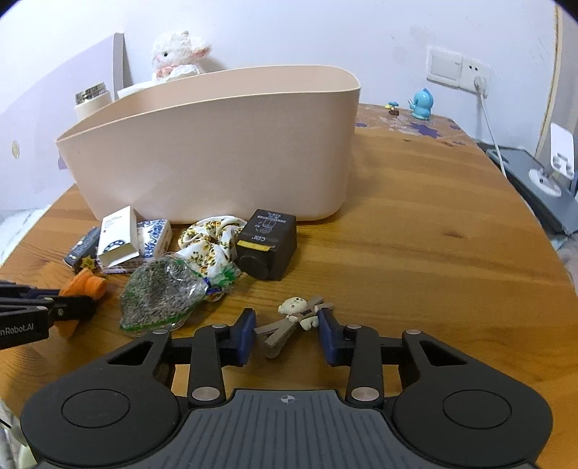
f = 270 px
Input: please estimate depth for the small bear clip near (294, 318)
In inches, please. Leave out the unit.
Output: 6.4
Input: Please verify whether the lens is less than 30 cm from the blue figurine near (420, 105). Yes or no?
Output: no
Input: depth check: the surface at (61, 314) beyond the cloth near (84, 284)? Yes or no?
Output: no
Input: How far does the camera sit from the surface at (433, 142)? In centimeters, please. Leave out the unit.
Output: 39.1
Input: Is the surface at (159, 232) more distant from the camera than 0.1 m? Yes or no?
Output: yes
